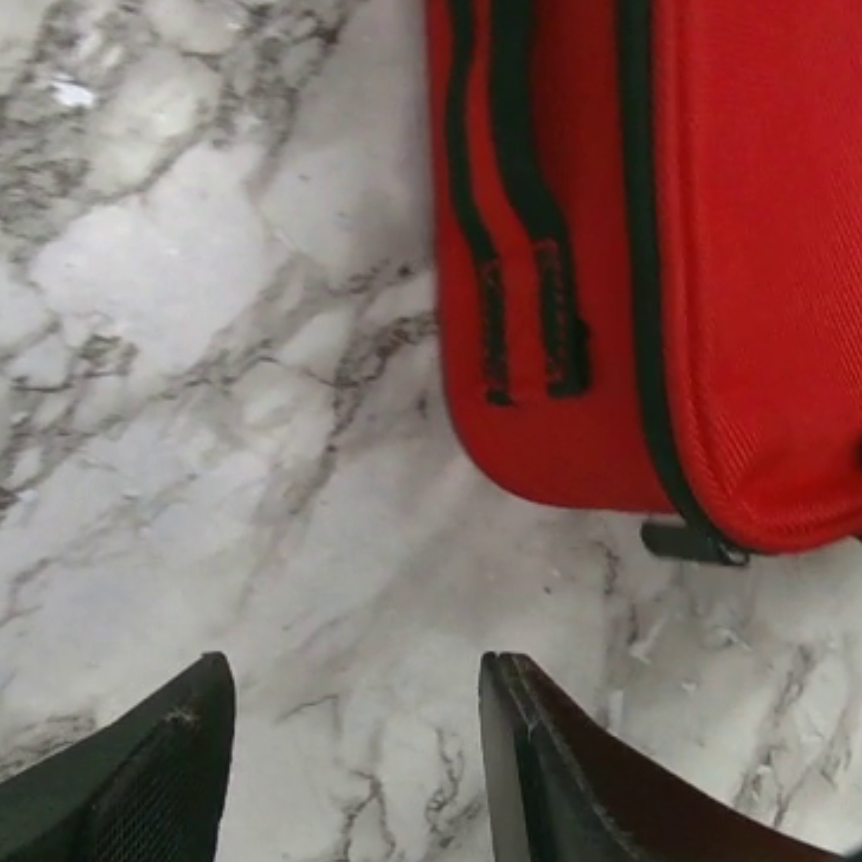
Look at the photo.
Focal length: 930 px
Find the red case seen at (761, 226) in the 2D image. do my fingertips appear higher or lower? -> lower
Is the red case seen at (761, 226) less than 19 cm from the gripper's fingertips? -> yes
